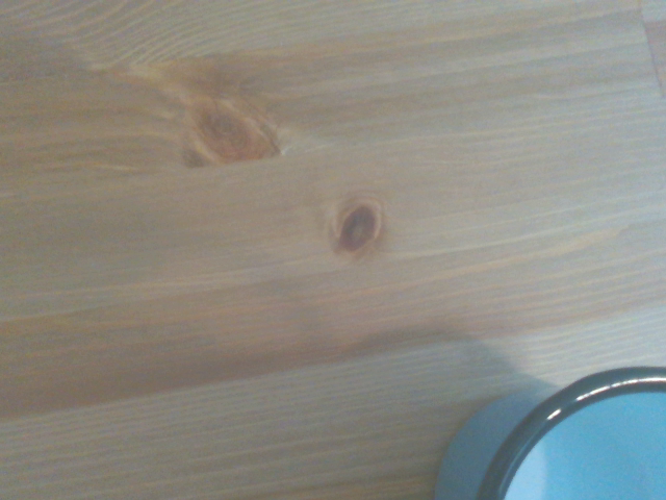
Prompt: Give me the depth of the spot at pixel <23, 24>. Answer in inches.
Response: I'd say 9.5 in.

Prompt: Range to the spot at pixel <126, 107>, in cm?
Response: 23.7 cm, roughly.

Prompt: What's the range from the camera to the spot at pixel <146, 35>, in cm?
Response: Depth: 24.2 cm.

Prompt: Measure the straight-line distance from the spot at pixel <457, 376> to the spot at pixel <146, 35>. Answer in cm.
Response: About 17.2 cm, straight-line.

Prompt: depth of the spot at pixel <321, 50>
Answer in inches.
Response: About 9.6 in.

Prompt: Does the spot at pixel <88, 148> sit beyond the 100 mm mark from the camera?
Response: yes

